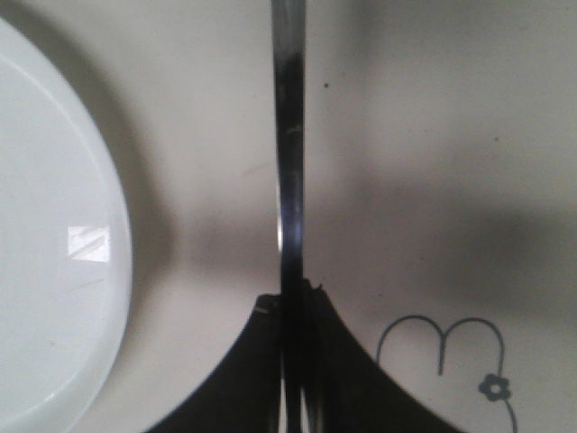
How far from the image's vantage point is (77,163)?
0.161 metres

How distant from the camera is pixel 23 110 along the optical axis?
0.523 ft

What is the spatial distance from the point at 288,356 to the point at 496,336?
116mm

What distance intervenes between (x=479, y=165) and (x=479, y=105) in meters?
0.022

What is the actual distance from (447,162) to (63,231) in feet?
0.473

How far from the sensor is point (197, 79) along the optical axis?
0.531 feet

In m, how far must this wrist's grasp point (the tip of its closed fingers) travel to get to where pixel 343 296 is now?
0.057

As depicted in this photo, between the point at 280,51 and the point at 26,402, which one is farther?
the point at 26,402

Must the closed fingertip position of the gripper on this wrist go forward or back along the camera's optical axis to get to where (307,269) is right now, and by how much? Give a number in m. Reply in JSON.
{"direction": "forward", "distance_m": 0.053}

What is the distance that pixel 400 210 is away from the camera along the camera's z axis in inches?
6.54

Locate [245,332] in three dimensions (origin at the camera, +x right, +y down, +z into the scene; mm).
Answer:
(-8, 26, 92)

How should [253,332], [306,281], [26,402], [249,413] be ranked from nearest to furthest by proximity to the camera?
[249,413]
[253,332]
[306,281]
[26,402]

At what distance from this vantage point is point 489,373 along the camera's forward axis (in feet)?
0.565

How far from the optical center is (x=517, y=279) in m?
0.168

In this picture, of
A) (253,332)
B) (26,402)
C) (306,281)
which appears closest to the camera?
(253,332)

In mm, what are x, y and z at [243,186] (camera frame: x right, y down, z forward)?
(-16, -7, 166)

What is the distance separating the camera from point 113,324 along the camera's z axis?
0.167 metres

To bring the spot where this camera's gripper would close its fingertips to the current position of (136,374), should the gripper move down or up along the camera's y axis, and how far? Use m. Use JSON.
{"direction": "down", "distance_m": 0.034}

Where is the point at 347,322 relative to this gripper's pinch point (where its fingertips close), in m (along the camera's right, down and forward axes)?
(0.021, 0.013, 0.055)

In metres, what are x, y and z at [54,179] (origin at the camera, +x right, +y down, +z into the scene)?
(-0.085, -0.010, 0.164)

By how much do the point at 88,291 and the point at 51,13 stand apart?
0.102 m

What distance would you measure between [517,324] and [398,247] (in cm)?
5.4

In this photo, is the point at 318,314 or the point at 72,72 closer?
the point at 318,314

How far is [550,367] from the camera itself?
6.74 inches

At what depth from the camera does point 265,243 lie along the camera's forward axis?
16.8 cm

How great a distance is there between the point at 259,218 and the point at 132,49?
76mm

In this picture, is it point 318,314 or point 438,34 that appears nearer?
point 318,314
